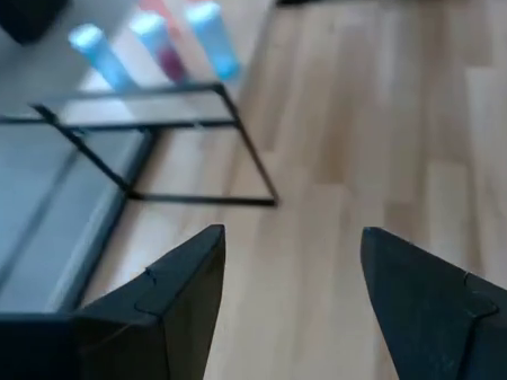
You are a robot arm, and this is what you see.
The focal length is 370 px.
1. Horizontal alignment with the pale blue bottle at pixel [88, 41] requires moving which way, left or right?
left
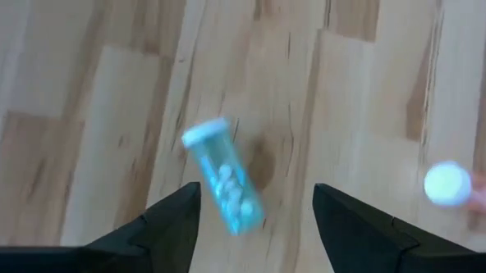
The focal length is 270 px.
2. Horizontal alignment with the cap at pixel [447, 179] requires moving which way, left or right?
right
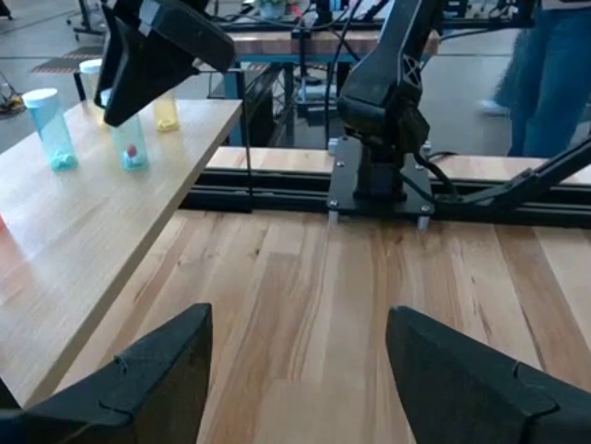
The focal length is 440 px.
3. Horizontal alignment with the small yellow bottle at pixel [163, 125] requires moving which way, left or right?
left
